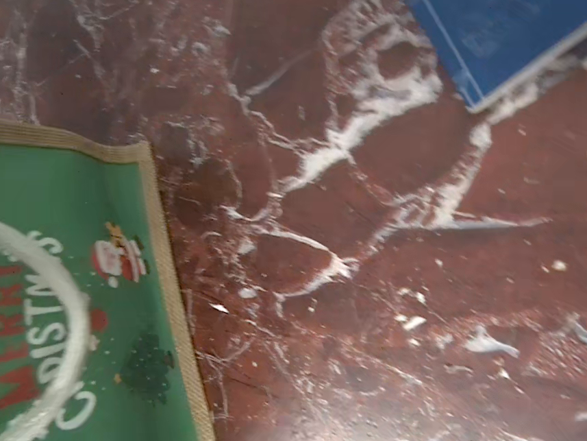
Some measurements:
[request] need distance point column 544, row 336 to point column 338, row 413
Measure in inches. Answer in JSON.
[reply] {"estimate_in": 5.0}
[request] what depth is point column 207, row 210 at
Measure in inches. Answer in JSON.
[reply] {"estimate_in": 13.8}
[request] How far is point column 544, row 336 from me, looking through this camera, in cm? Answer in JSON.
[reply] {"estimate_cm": 24.4}
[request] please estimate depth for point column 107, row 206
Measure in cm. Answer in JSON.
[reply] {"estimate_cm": 34.0}
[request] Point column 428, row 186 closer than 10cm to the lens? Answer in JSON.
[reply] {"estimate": false}
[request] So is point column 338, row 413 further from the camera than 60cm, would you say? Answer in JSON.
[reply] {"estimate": false}
